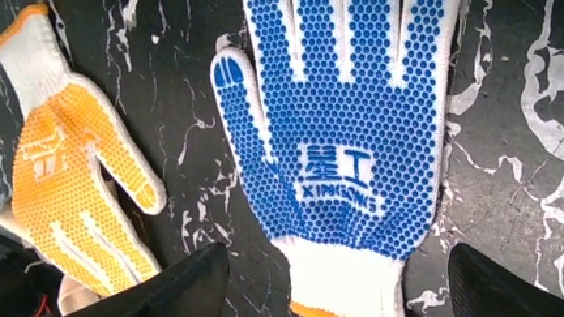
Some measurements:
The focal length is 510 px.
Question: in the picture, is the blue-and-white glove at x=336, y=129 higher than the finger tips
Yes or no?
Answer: Yes.

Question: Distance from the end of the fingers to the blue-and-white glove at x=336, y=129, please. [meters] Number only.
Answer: 0.118

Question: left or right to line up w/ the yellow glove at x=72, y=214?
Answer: left

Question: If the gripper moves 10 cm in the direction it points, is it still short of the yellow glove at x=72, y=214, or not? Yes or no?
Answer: Yes.

